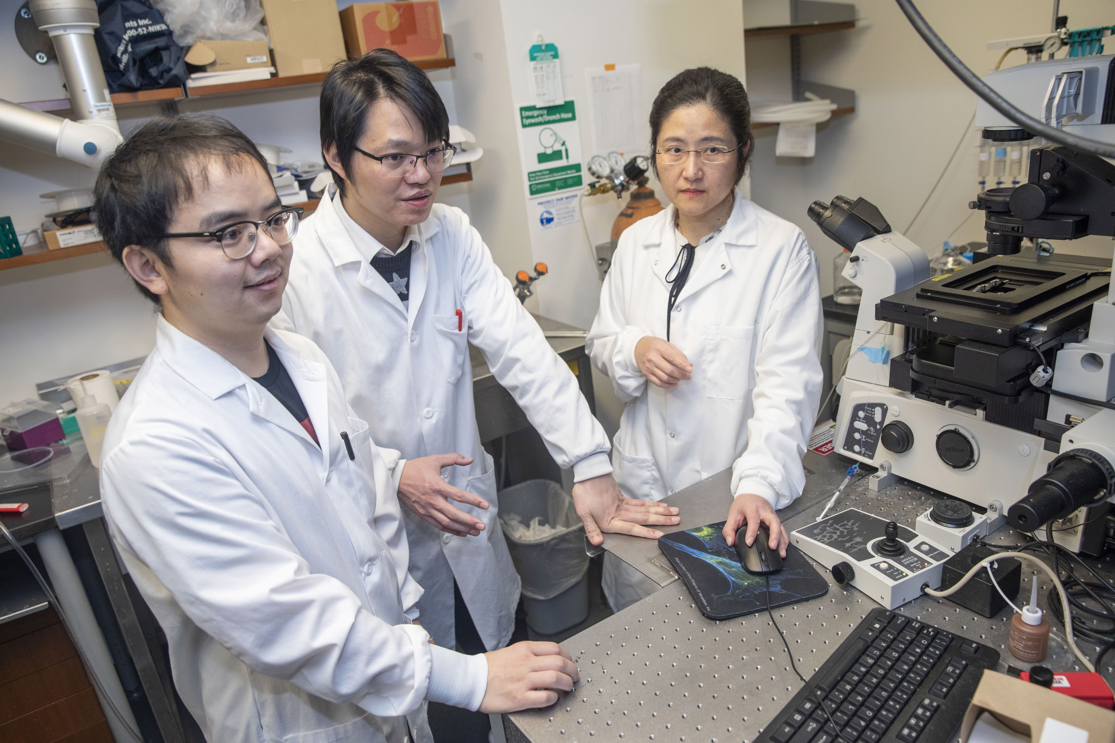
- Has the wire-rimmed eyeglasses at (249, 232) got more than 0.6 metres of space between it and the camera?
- yep
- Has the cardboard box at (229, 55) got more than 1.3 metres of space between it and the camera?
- yep
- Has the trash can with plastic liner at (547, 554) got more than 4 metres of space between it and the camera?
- nope
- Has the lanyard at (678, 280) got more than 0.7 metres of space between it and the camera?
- yep
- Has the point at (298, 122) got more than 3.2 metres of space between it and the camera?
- nope
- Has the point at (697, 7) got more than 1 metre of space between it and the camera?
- yep
